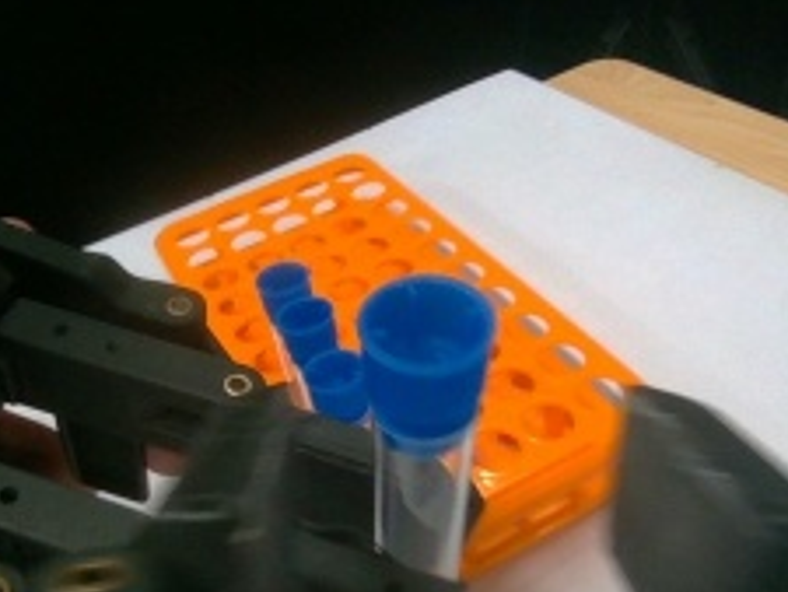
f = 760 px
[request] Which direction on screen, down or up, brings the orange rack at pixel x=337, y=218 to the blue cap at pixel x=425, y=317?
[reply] down
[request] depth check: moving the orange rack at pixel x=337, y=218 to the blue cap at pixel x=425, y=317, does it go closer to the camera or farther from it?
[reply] closer
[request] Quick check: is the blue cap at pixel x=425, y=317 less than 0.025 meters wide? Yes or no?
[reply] yes
